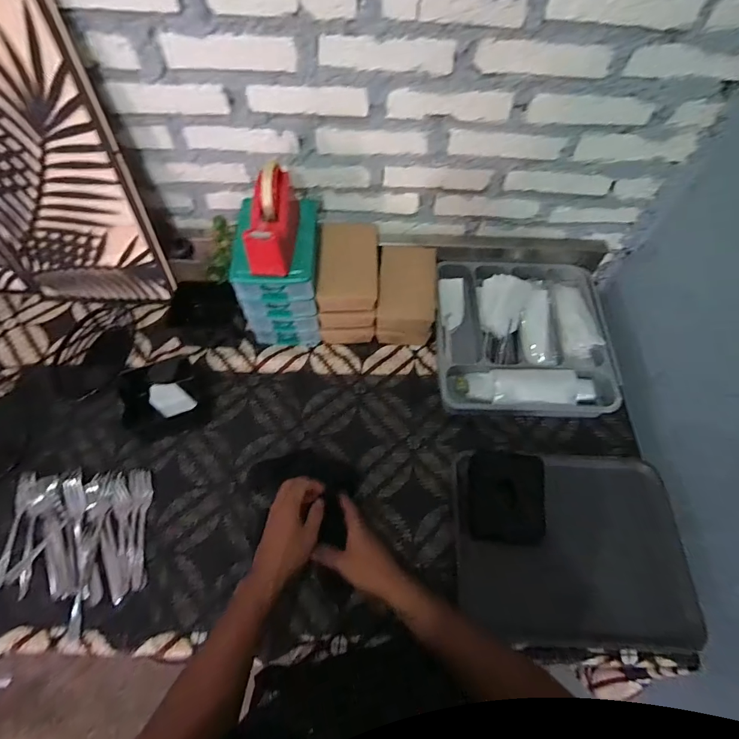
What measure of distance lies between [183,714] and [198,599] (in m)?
0.241

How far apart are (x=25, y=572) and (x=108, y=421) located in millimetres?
252

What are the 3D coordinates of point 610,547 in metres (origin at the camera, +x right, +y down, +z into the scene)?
(0.398, 0.293, 0.677)

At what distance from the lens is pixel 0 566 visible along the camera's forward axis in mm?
649

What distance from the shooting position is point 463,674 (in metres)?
0.473

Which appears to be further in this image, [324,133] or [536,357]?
[536,357]

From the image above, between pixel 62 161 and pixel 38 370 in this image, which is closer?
pixel 62 161

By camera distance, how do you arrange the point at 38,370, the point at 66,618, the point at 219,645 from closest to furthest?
the point at 219,645, the point at 66,618, the point at 38,370

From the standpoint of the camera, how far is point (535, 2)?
1.755 feet

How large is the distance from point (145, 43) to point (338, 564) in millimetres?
774

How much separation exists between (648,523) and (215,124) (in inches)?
38.74

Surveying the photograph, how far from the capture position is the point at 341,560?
55.8 centimetres

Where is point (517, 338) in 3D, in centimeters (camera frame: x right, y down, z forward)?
(29.4, -6.3, 81.7)

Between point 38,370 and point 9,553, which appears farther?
point 38,370

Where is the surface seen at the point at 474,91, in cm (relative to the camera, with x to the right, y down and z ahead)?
(16.2, -42.9, 63.5)

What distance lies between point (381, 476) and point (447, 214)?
0.535m

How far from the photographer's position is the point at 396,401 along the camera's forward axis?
794 millimetres

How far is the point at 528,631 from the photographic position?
0.628 metres

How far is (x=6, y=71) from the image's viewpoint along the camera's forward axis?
57.3 cm

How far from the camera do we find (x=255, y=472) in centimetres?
72.5

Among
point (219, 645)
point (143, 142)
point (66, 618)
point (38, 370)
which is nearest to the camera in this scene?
point (219, 645)

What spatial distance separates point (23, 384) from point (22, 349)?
100mm

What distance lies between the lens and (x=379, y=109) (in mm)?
653
